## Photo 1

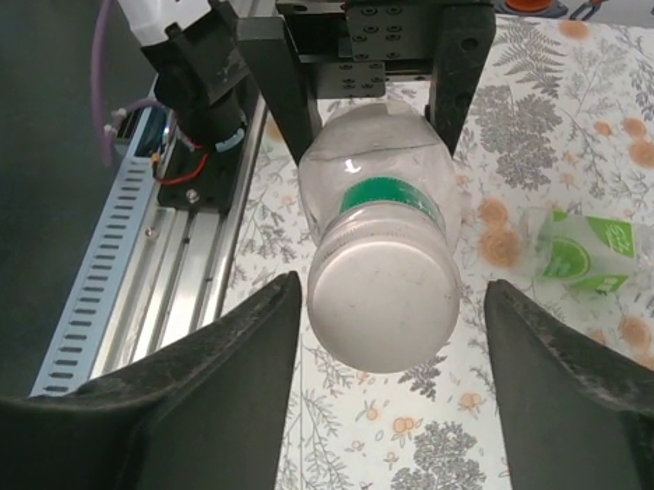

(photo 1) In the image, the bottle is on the right.
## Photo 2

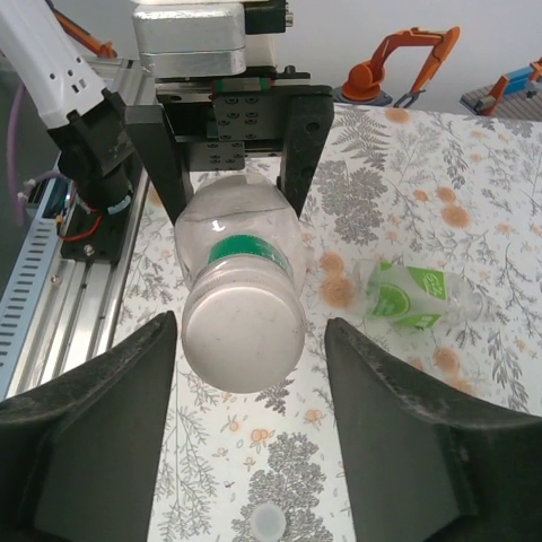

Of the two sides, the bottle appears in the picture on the right.
